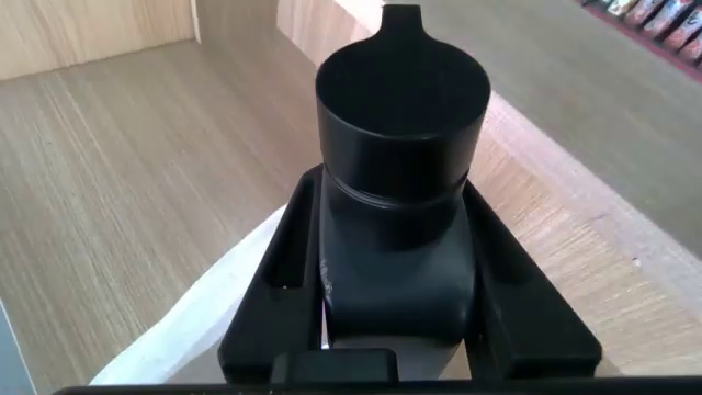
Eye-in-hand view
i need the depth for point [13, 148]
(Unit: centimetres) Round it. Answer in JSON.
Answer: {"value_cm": 37}
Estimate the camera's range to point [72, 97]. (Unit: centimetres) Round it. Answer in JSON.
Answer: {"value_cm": 42}
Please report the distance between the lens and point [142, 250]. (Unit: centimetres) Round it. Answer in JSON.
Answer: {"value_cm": 34}
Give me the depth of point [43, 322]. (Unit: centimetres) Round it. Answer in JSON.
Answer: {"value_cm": 30}
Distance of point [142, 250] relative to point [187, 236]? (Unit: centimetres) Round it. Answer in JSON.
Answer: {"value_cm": 4}
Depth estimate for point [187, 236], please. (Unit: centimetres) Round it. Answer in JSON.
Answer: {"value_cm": 36}
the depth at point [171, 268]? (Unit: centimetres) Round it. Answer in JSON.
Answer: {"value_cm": 34}
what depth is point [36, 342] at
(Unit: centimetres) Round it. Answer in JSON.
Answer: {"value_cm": 29}
